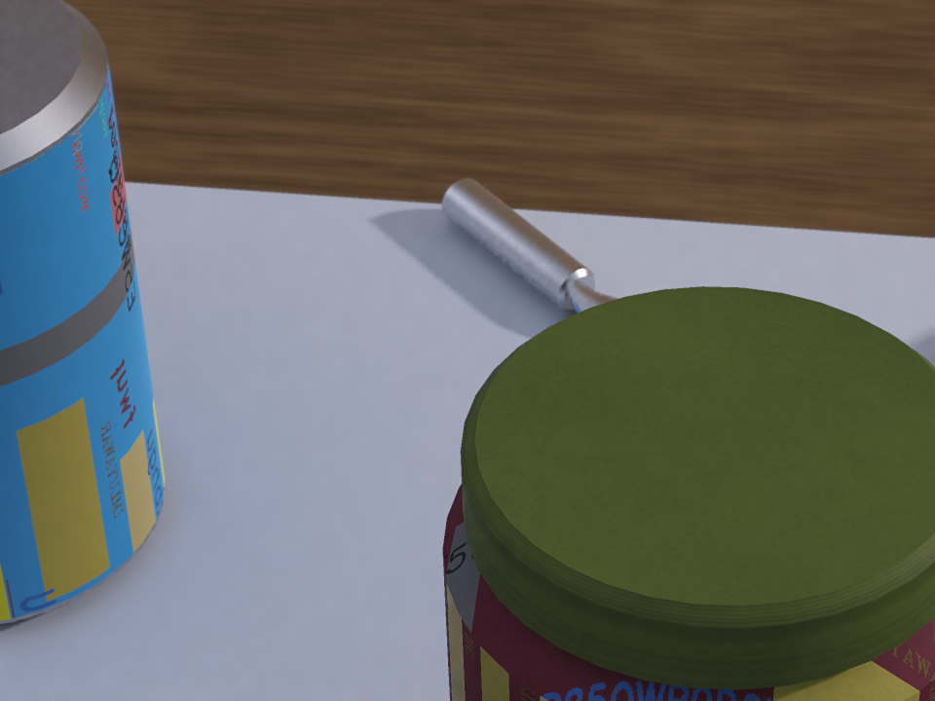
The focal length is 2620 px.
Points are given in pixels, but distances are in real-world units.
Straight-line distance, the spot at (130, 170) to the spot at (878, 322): 38.5 cm.
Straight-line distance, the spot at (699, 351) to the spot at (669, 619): 5.2 cm.
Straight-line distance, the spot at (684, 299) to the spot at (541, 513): 5.0 cm.
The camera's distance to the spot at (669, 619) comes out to 32.9 cm.
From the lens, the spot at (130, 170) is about 90.0 cm away.
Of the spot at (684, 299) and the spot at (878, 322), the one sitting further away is the spot at (878, 322).
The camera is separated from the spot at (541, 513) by 34.3 cm.
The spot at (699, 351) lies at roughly 36.9 cm from the camera.
